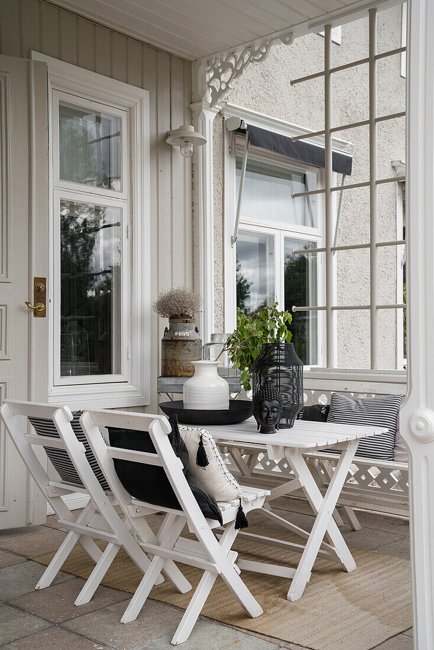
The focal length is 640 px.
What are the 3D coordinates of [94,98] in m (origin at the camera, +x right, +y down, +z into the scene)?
(-0.86, -1.59, 4.51)

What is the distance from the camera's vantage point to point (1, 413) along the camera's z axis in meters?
2.93

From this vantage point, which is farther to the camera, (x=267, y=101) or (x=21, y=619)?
(x=267, y=101)

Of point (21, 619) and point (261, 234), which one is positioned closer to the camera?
point (21, 619)

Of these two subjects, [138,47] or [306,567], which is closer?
[306,567]

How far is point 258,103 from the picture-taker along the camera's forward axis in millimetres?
6109

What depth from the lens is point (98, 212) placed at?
180 inches

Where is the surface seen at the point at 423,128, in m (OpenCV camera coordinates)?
(0.56, -0.54, 1.76)

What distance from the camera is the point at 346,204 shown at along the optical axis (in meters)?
7.24

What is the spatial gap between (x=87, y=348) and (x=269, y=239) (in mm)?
2640

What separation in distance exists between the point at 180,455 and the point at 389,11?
7.30 meters

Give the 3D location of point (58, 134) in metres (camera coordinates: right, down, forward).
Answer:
(-1.06, -1.28, 4.32)

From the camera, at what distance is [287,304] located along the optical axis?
663cm

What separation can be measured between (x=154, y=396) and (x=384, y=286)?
393cm

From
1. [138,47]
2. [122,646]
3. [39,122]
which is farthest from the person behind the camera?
[138,47]

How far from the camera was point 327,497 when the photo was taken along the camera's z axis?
2900mm

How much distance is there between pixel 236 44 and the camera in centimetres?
486

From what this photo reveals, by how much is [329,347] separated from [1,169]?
96.2 inches

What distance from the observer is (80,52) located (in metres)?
4.40

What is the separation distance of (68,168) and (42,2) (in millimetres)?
1050

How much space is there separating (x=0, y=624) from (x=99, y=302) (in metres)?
2.42

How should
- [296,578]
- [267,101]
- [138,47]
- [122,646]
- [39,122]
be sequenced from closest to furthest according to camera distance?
[122,646] → [296,578] → [39,122] → [138,47] → [267,101]

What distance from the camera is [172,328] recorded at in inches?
180
